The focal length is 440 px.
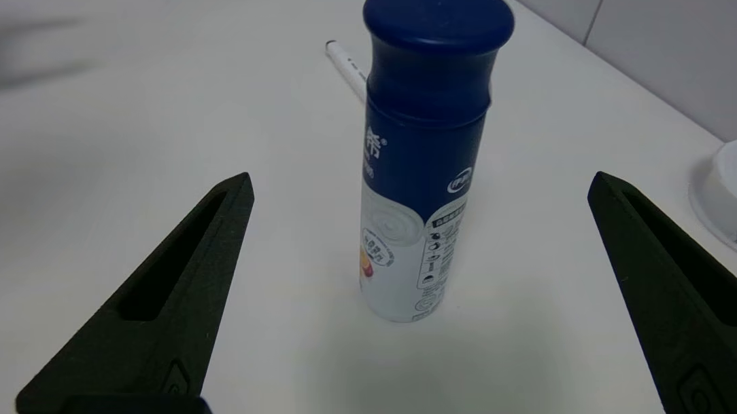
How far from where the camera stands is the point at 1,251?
291 millimetres

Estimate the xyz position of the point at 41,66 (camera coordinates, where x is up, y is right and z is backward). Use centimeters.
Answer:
(13.7, -31.8, -43.5)

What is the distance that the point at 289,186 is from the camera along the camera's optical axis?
333 mm

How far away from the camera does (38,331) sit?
25.4 cm

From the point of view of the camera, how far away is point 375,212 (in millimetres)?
192

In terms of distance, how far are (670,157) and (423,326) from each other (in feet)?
0.89

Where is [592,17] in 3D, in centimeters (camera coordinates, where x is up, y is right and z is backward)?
(20.5, 24.3, -46.6)

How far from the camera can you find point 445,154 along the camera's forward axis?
0.523 feet

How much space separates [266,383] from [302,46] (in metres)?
0.35

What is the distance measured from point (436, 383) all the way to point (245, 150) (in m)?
0.23

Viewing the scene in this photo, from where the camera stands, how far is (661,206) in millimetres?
326

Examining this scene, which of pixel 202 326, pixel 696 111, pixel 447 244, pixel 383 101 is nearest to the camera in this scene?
pixel 202 326

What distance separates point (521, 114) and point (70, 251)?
37.0cm

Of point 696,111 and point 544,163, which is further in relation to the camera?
point 696,111

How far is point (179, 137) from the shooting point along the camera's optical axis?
0.37 meters

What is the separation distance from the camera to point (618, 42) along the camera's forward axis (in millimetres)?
446

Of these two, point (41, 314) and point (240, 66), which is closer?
point (41, 314)

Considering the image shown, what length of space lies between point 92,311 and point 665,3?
1.697 feet

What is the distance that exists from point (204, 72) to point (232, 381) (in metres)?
0.31

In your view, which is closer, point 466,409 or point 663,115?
point 466,409

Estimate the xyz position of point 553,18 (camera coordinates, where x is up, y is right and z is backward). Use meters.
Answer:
(0.224, 0.220, -0.515)

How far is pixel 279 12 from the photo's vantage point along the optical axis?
520 mm

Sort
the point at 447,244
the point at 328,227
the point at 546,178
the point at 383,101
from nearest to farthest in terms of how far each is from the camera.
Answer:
the point at 383,101, the point at 447,244, the point at 328,227, the point at 546,178
